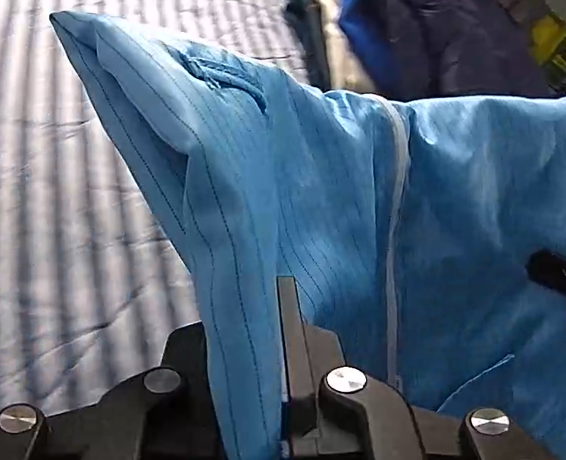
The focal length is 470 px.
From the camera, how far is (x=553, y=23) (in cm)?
208.4

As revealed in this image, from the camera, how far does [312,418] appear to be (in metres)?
0.079

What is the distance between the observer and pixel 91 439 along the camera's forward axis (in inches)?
2.61

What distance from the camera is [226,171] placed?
0.286 ft

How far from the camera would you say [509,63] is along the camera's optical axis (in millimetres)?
512

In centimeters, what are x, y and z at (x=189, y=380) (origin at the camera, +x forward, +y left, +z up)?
(8.6, 1.7, -2.9)

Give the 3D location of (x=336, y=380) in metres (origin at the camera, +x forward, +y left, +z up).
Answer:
(0.084, -0.010, -0.028)

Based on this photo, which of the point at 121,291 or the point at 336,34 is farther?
the point at 336,34

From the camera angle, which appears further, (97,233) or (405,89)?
(405,89)

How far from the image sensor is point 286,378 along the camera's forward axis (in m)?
0.087

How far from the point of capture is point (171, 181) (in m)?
0.091

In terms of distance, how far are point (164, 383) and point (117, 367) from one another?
20.4cm

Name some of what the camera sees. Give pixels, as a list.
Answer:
- blue jacket (438, 223)

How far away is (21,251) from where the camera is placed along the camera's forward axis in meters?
0.260

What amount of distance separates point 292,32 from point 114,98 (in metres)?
0.564

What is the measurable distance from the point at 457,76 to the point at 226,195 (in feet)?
1.417

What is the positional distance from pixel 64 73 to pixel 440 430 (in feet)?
1.263

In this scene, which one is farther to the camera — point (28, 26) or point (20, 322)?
point (28, 26)
